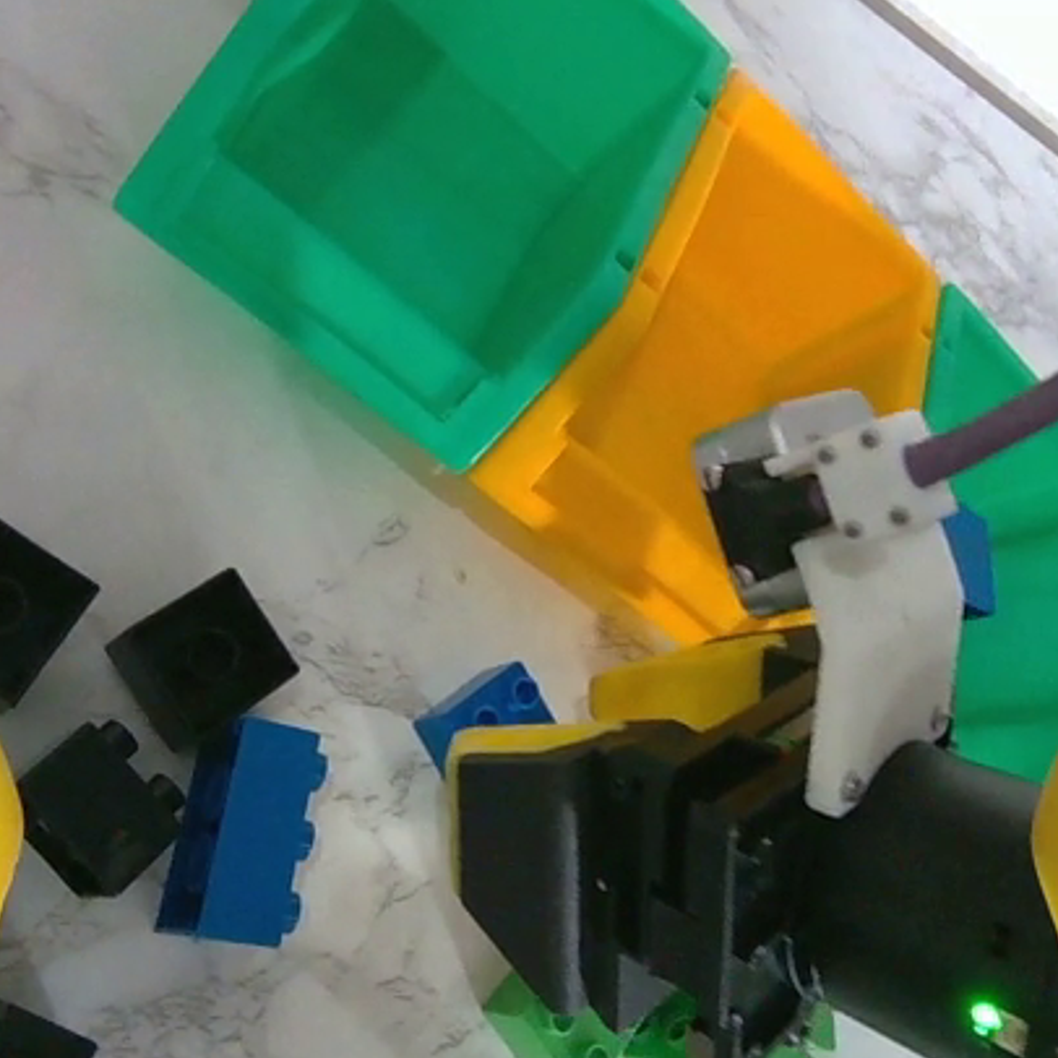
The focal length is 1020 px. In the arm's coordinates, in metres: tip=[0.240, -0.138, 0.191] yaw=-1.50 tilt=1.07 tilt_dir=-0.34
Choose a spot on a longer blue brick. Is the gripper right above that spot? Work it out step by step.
Longer blue brick: pixel (241, 819)
Spot straight below the gripper: (91, 855)
Offset right in the image ~ 0.031 m
Offset up in the image ~ 0.010 m
Image right, in the arm's axes = (cos(yaw), sin(yaw)) = (cos(-1.50), sin(-1.50)) = (0.071, -0.997)
Image up, in the arm's axes = (-sin(yaw), cos(yaw)) = (0.997, 0.071)
Move = offset right * image right + offset up * image up = 0.031 * (0.071, -0.997) + 0.010 * (0.997, 0.071) = (0.012, -0.030) m
Target = tip + move = (0.240, -0.138) + (0.012, -0.030) = (0.252, -0.168) m
Distance to move = sqrt(0.012**2 + (-0.030)**2) = 0.032 m
Lined up (within 0.02 m)? 0.032 >= 0.02, so no
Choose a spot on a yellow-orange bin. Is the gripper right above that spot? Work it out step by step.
Yellow-orange bin: pixel (806, 293)
Spot straight below the gripper: (91, 855)
Offset right in the image ~ 0.238 m
Offset up in the image ~ 0.226 m
Image right, in the arm's axes = (cos(yaw), sin(yaw)) = (cos(-1.50), sin(-1.50)) = (0.071, -0.997)
Image up, in the arm's axes = (-sin(yaw), cos(yaw)) = (0.997, 0.071)
Move = offset right * image right + offset up * image up = 0.238 * (0.071, -0.997) + 0.226 * (0.997, 0.071) = (0.242, -0.221) m
Target = tip + move = (0.240, -0.138) + (0.242, -0.221) = (0.482, -0.359) m
Distance to move = sqrt(0.242**2 + (-0.221)**2) = 0.328 m
Lined up (within 0.02 m)? 0.328 >= 0.02, so no
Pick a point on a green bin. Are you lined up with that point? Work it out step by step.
Green bin: pixel (444, 136)
Spot straight below the gripper: (91, 855)
Offset right in the image ~ 0.087 m
Offset up in the image ~ 0.254 m
Image right, in the arm's axes = (cos(yaw), sin(yaw)) = (cos(-1.50), sin(-1.50)) = (0.071, -0.997)
Image up, in the arm's axes = (-sin(yaw), cos(yaw)) = (0.997, 0.071)
Move = offset right * image right + offset up * image up = 0.087 * (0.071, -0.997) + 0.254 * (0.997, 0.071) = (0.259, -0.069) m
Target = tip + move = (0.240, -0.138) + (0.259, -0.069) = (0.499, -0.207) m
Distance to move = sqrt(0.259**2 + (-0.069)**2) = 0.268 m
Lined up (within 0.02 m)? 0.268 >= 0.02, so no
